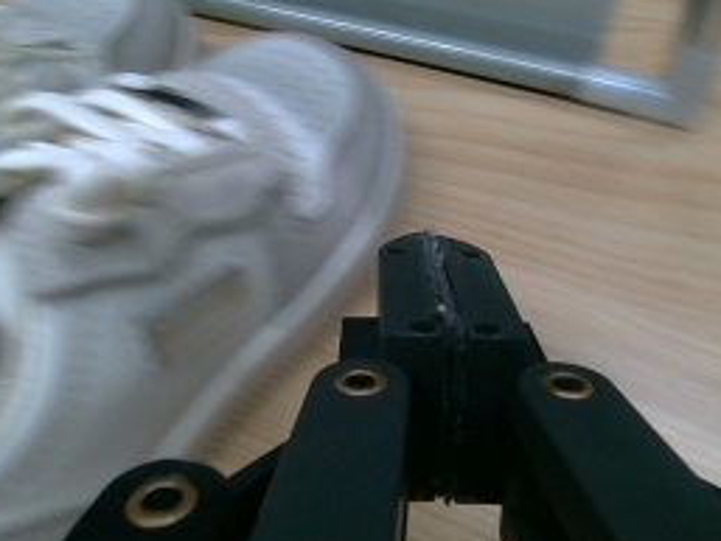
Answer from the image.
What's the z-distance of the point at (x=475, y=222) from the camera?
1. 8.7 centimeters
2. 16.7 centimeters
2
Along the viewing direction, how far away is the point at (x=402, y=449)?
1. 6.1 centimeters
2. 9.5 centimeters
1
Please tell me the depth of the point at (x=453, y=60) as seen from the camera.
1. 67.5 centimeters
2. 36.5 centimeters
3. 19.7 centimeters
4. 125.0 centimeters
3
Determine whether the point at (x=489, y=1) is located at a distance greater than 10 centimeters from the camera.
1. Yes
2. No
1
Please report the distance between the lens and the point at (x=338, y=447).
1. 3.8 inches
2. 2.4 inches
2
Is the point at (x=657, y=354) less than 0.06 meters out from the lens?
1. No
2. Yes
1
